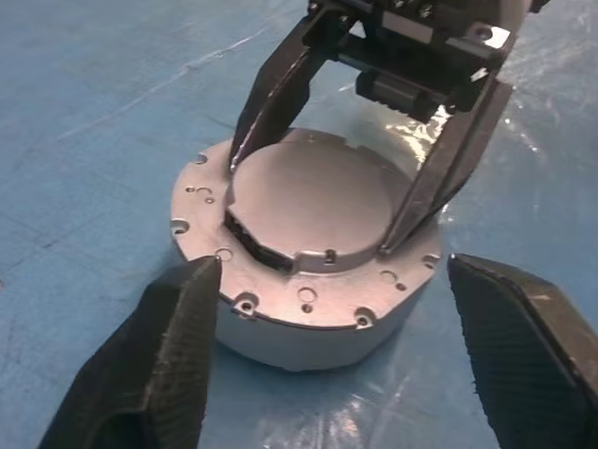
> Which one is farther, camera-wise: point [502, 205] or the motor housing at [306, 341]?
point [502, 205]
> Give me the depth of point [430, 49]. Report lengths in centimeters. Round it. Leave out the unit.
17
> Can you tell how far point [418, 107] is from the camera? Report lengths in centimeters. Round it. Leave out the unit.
18
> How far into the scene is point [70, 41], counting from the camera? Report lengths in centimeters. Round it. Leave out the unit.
30
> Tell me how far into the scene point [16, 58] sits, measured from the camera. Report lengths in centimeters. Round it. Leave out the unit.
28
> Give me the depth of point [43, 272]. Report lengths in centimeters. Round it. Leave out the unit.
17
